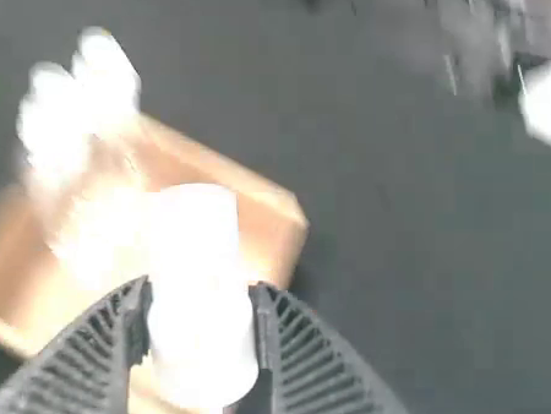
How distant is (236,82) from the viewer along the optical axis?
450 mm

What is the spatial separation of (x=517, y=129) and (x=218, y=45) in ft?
0.843

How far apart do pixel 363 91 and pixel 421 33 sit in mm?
1144

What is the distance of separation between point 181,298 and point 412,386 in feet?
0.947

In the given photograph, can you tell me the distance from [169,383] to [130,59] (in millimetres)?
364

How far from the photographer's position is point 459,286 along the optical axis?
1.328ft

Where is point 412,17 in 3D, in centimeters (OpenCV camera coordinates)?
(36.4, -50.7, 152.5)

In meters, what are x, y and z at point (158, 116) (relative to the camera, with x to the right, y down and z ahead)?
(-0.090, -0.069, 0.422)

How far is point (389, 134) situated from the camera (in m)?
0.454

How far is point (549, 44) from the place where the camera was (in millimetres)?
1585

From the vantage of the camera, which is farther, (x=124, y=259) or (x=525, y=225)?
(x=525, y=225)

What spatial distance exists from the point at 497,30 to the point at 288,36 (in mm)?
1282

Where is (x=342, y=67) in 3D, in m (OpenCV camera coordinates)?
(0.056, -0.117, 0.475)

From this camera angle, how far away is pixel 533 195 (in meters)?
0.452

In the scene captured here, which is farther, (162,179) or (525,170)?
(525,170)

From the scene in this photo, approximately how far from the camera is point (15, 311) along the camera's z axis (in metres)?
0.336

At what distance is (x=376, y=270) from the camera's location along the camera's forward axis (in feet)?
1.304

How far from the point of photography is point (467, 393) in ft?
1.222

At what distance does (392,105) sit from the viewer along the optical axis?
18.39 inches

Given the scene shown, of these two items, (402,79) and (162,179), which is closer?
(162,179)

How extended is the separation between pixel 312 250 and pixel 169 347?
0.916 ft
